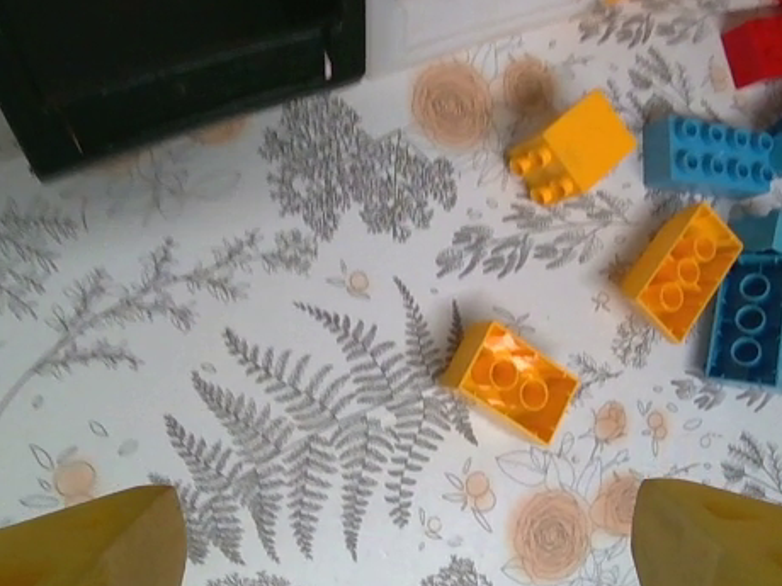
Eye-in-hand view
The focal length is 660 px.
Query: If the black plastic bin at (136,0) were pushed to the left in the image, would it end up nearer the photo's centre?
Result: No
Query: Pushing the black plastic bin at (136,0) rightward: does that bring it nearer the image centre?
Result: Yes
